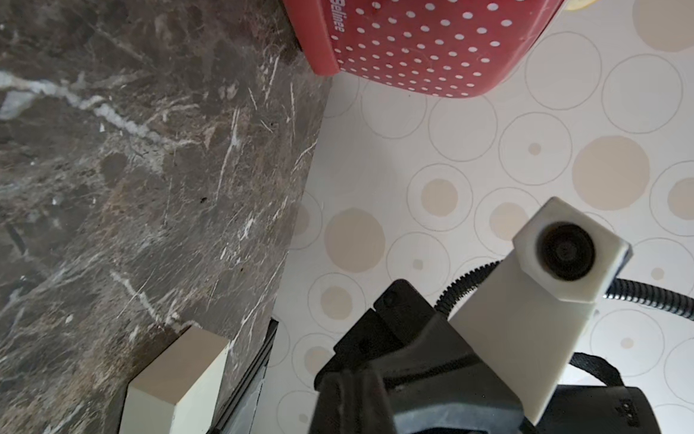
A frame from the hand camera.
Say whether point (179, 164) is located less than 12 cm from the camera that shot this.
(A) Yes
(B) No
B
Looking at this photo, what's the depth of point (16, 143)?
(A) 3.8 cm
(B) 7.3 cm
(C) 13.8 cm
(D) 2.0 cm
C
closer one? point (12, 105) / point (427, 61)
(A) point (427, 61)
(B) point (12, 105)
B
Find the real distance, not the image one, between point (12, 105) and point (179, 164).
(A) 17.6 cm
(B) 11.5 cm
B
